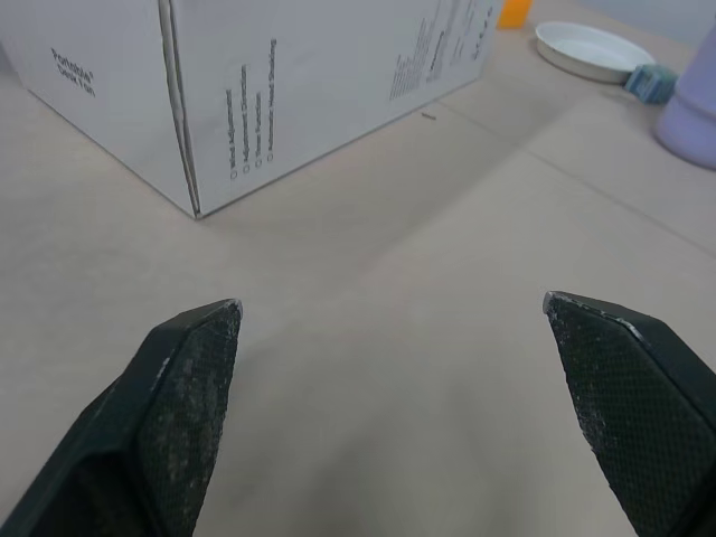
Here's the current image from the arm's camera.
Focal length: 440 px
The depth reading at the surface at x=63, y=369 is thirteen centimetres.
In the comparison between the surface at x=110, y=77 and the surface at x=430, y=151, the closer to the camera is the surface at x=110, y=77.
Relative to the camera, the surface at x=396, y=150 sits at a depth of twenty-four centimetres.
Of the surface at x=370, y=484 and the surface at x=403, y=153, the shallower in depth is the surface at x=370, y=484.
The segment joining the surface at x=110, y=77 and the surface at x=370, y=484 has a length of seventeen centimetres.
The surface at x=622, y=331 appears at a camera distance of seven centimetres.
